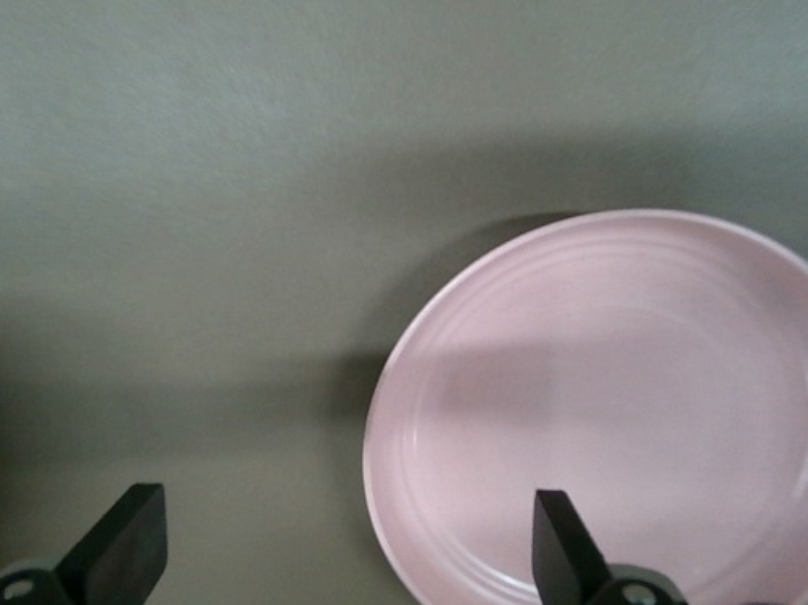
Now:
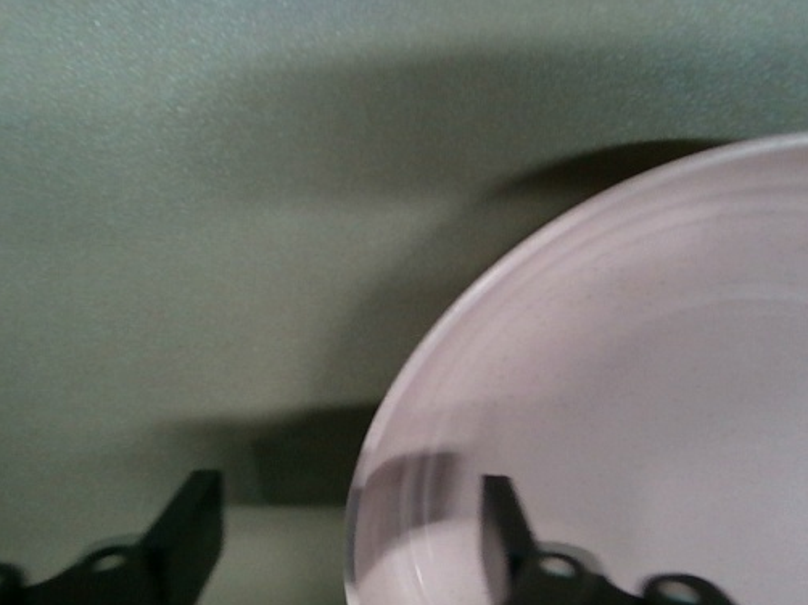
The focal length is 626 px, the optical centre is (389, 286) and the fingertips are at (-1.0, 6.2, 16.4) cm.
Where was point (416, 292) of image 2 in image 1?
[411, 293]
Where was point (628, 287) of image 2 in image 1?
[533, 299]
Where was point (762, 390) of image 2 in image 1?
[619, 363]
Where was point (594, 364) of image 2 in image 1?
[516, 346]
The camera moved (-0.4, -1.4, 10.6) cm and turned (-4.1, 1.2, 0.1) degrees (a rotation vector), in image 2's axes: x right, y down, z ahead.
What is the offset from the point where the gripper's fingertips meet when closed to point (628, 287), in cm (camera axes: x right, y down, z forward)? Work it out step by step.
Match in image 1: (533, 299)
Lens distortion: small
Corrected for the turn = (533, 299) rotated by (4.1, -1.2, -0.1) degrees = (519, 254)
Disparity in x = 519 − 628 = -109 px
Pixels from centre = 519 − 389 = 130 px
Depth = (focal length × move right − pixels from centre × move ahead) / disparity = (626 × (-0.4) − 130 × 10.6) / (-109) = (-250.4 − 1378) / (-109) = -1628.4 / (-109) = 14.9 cm
Right of the camera = (x − centre x) × depth / focal length = (628 − 389) × 14.9 / 626 = 5.7 cm
Down from the camera = (y − centre y) × depth / focal length = (287 − 286) × 14.9 / 626 = 0.0 cm
Offset = (right, down, depth) − fingertips = (5.7, 0.0, 14.9) − (-1.0, 6.2, 16.4) = (6.7, -6.2, -1.5) cm
Between the fingers? no
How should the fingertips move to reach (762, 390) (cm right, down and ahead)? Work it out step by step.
Match in image 1: (619, 363)
Lens distortion: small
Corrected for the turn = (619, 363) rotated by (4.1, -1.2, -0.1) degrees = (603, 317)
Disparity in x = 603 − 762 = -159 px
Pixels from centre = 603 − 389 = 214 px
Depth = (focal length × move right − pixels from centre × move ahead) / disparity = (626 × (-0.4) − 214 × 10.6) / (-159) = (-250.4 − 2268.4) / (-159) = -2518.8 / (-159) = 15.8 cm
Right of the camera = (x − centre x) × depth / focal length = (762 − 389) × 15.8 / 626 = 9.4 cm
Down from the camera = (y − centre y) × depth / focal length = (390 − 286) × 15.8 / 626 = 2.6 cm
Offset = (right, down, depth) − fingertips = (9.4, 2.6, 15.8) − (-1.0, 6.2, 16.4) = (10.4, -3.6, -0.6) cm
Between the fingers? no
